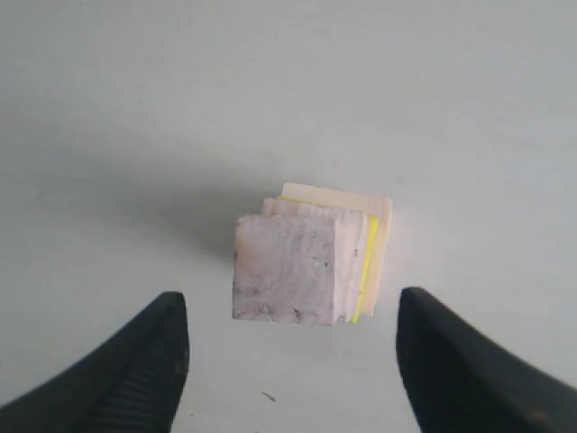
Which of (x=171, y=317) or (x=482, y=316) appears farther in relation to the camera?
(x=482, y=316)

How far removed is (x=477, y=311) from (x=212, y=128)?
283 mm

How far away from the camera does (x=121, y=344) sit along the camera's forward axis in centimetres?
9.0

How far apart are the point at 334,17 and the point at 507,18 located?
14.5cm

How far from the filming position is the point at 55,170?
46.5cm

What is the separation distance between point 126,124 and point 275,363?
273mm

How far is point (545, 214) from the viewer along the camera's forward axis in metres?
0.355

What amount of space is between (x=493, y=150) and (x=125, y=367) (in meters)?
0.357

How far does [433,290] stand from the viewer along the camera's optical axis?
1.209 feet

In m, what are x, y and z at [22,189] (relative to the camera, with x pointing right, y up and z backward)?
(-0.279, 0.010, -0.473)

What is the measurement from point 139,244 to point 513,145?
1.139 ft

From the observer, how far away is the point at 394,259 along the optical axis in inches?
14.88

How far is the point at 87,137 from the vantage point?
18.11 inches

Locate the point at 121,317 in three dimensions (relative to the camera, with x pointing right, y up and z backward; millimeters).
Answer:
(-160, -115, -432)

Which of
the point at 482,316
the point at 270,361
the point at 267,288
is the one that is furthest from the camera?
the point at 270,361

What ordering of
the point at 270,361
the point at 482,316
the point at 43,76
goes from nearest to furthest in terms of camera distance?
the point at 482,316 < the point at 270,361 < the point at 43,76

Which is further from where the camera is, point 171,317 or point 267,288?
point 267,288

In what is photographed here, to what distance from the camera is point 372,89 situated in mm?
396

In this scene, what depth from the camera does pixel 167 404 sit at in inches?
4.06

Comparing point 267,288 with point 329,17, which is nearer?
point 267,288

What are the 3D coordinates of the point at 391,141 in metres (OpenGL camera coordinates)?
(0.091, 0.050, -0.388)

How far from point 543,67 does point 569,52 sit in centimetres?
2.2

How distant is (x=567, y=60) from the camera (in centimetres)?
36.2
